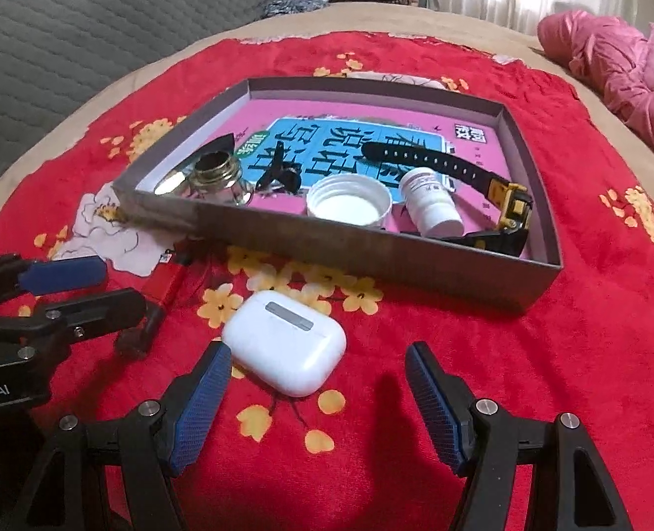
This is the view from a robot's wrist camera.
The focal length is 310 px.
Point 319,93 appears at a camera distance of 30.6 centimetres.
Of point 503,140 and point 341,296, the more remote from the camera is point 503,140.
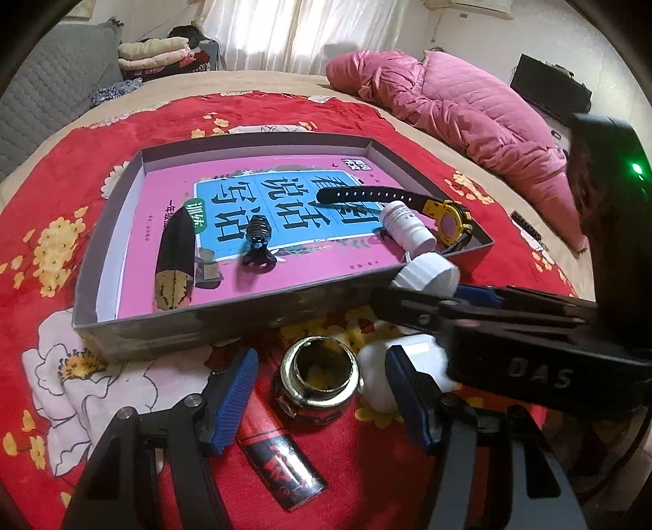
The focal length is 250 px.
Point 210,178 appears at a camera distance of 21.3 centimetres.
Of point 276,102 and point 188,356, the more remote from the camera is point 276,102.
